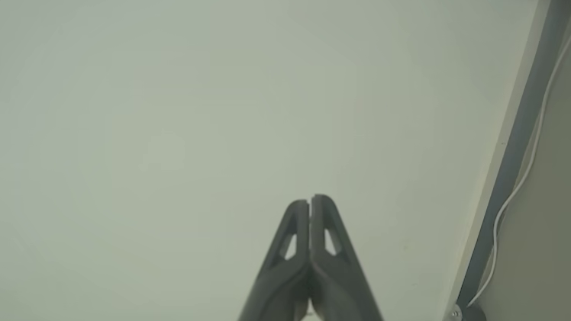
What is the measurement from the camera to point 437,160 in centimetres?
76.2

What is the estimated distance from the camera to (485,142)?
74.8 cm

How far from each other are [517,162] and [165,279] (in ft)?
2.67

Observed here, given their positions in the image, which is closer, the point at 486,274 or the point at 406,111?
the point at 406,111

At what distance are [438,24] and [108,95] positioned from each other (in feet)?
1.89

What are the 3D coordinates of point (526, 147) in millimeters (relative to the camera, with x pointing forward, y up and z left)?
(741, 28, -494)

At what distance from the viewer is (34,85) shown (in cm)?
63.4

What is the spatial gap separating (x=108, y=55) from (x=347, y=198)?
0.51 m

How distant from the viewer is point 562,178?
650 mm

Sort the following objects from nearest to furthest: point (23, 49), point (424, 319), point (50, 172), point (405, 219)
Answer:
point (23, 49) < point (50, 172) < point (405, 219) < point (424, 319)

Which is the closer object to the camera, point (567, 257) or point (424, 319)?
point (567, 257)

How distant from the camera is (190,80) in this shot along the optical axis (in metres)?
0.65

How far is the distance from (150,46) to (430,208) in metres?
0.64

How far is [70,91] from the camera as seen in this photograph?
0.64 meters

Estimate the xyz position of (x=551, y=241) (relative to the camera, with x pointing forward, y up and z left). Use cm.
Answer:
(67.1, -15.3, -50.3)

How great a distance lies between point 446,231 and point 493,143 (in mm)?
231

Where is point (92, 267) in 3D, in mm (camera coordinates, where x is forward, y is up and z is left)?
(822, -231, 419)

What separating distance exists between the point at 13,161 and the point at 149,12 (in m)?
0.38

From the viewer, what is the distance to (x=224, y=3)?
0.60m

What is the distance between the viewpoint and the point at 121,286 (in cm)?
85.4

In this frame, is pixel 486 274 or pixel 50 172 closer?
pixel 50 172

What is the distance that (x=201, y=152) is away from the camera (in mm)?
715

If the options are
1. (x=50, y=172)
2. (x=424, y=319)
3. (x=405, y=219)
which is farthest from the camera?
(x=424, y=319)
